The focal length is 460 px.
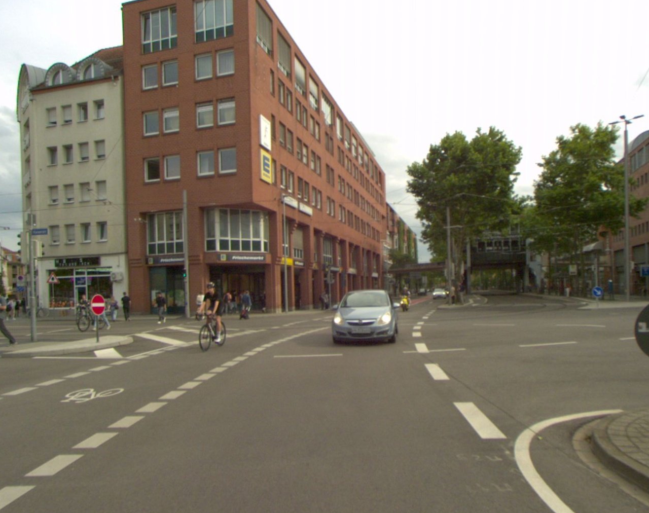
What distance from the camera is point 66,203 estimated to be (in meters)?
35.0

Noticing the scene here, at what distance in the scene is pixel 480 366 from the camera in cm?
957

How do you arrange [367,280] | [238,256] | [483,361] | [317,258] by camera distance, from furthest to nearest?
[367,280] > [317,258] > [238,256] > [483,361]

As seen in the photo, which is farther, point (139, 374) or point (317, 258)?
point (317, 258)

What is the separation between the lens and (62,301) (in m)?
34.8

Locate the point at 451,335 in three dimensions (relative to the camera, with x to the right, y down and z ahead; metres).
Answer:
(4.37, 2.75, 15.70)

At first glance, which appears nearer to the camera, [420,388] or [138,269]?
[420,388]

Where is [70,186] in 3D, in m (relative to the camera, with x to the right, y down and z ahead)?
(-18.84, -5.05, 35.12)

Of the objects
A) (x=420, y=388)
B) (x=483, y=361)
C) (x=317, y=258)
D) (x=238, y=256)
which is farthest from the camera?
(x=317, y=258)

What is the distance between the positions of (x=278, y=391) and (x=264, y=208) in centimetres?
2574

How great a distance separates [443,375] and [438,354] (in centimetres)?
242

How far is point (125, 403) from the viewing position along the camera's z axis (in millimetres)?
7091

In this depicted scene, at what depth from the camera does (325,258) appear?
4547 cm

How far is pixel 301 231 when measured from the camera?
40.7 metres

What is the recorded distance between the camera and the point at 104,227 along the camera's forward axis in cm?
3678

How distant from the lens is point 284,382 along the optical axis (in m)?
8.23

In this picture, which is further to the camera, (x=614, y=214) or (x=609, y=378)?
(x=614, y=214)

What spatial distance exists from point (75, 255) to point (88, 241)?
1.45 m

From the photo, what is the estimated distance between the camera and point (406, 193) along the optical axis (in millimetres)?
44363

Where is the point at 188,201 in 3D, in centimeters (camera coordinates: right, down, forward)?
(-913, -359, 3160)

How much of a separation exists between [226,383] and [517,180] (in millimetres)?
35877

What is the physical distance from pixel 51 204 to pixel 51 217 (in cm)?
111

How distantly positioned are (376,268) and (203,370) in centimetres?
6661
